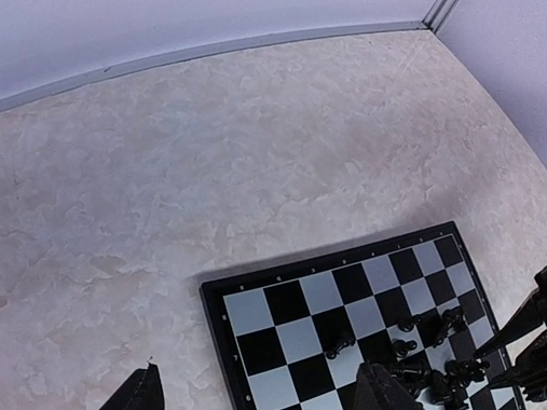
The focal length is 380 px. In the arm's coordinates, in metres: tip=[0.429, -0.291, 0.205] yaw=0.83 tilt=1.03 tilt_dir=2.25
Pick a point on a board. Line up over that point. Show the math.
Board: pixel (275, 319)
Spot straight below the gripper: (194, 400)
Error right in the picture: about 0.059 m
Error up in the picture: about 0.064 m
Picture right, in the arm's axes = (cos(yaw), sin(yaw)) = (cos(0.83), sin(0.83)) = (0.675, 0.738)
Picture up, in the arm's axes = (-sin(yaw), cos(yaw)) = (-0.738, 0.675)
Move = error right * picture right + error up * picture up = 0.059 * (0.675, 0.738) + 0.064 * (-0.738, 0.675) = (-0.007, 0.087) m
Target = tip + move = (0.429, -0.291) + (-0.007, 0.087) = (0.422, -0.204) m
Length of the move = sqrt((-0.007)^2 + 0.087^2) = 0.087 m
Lined up to begin with (within 0.02 m)? 0.087 >= 0.02, so no
